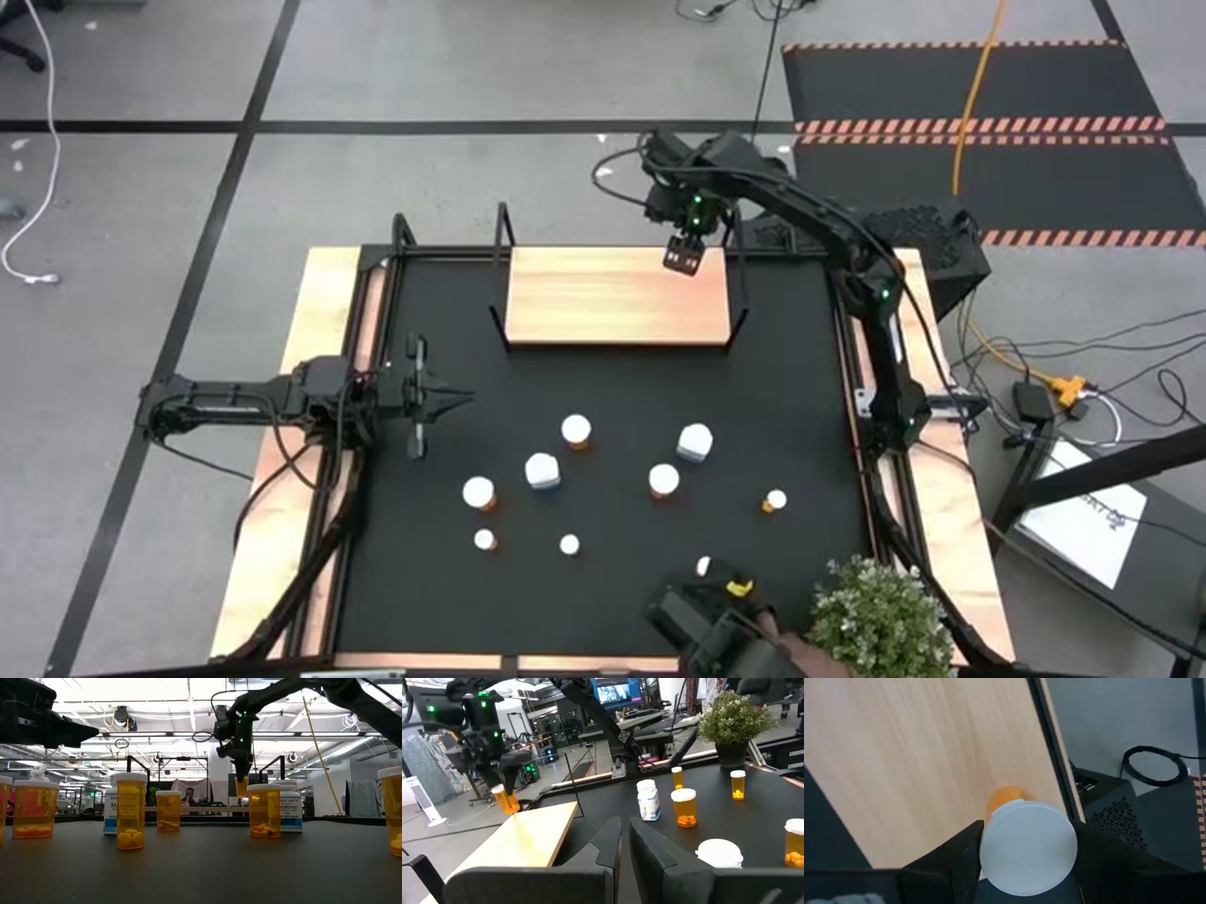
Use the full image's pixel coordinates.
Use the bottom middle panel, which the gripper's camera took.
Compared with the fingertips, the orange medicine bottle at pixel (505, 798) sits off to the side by 24.2 centimeters to the left.
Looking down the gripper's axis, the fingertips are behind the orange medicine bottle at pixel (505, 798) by 33.9 centimeters.
